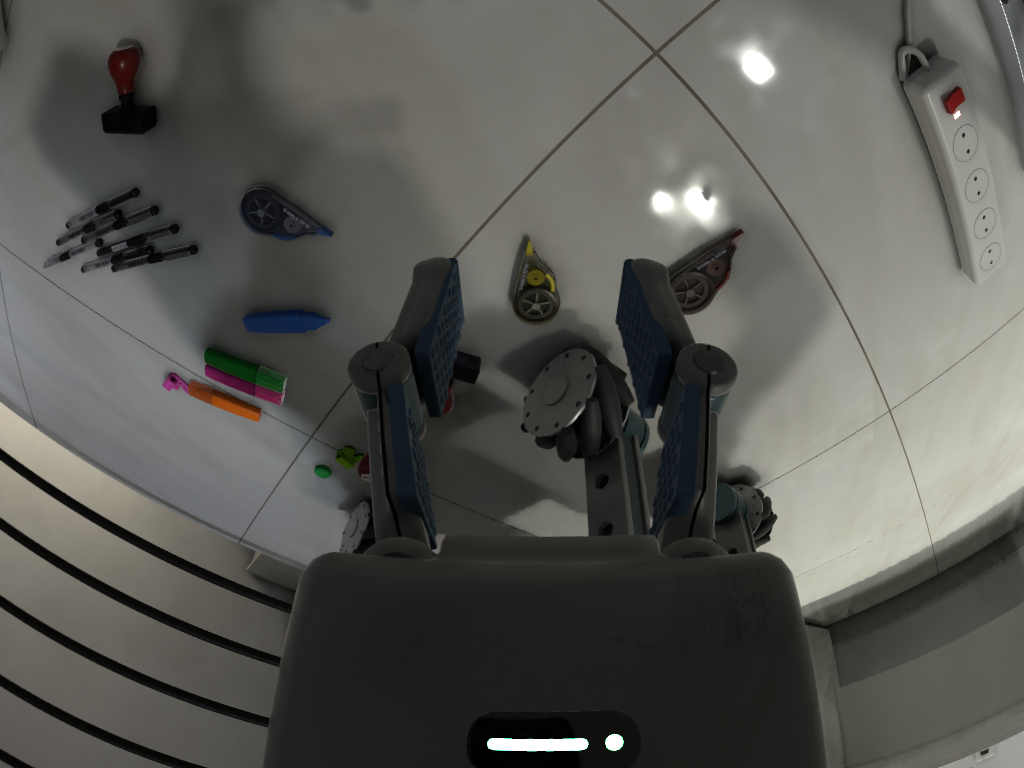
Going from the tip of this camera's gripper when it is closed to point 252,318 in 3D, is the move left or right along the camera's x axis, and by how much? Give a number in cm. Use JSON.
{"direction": "left", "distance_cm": 28.4}

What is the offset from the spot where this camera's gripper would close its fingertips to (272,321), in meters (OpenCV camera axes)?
(-0.259, -0.045, 0.300)

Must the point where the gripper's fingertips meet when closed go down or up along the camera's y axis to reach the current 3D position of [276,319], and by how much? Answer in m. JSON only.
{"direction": "up", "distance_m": 0.046}

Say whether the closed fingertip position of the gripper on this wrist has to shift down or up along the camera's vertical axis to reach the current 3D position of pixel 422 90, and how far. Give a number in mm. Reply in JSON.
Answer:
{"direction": "up", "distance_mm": 198}

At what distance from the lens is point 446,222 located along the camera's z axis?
37.3 cm

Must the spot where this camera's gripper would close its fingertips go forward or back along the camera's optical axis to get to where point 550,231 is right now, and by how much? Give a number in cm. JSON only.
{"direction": "forward", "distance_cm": 24.3}

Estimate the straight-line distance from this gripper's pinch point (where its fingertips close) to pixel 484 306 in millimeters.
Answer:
309

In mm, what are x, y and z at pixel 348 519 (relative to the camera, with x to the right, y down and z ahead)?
(-275, 228, 720)

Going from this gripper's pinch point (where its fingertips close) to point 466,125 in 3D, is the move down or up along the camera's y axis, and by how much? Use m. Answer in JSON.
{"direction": "up", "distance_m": 0.176}

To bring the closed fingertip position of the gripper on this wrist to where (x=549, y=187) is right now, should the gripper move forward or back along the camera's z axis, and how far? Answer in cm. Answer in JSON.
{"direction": "forward", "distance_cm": 21.4}

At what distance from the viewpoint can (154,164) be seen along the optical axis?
1.024 ft

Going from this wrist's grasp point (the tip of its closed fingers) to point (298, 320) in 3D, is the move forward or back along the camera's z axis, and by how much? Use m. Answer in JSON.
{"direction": "forward", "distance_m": 0.299}

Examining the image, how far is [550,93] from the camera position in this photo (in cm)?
29.2

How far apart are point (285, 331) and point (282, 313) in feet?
0.068

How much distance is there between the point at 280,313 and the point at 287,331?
0.021 metres

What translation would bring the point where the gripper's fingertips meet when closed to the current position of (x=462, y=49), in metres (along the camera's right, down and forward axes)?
(-0.044, -0.218, 0.134)

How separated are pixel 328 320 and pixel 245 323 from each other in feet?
0.330

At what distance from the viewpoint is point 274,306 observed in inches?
17.29

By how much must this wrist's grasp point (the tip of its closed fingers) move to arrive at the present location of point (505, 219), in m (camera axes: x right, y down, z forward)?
(-0.014, -0.117, 0.236)

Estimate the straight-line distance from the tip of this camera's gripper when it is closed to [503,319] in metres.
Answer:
0.316
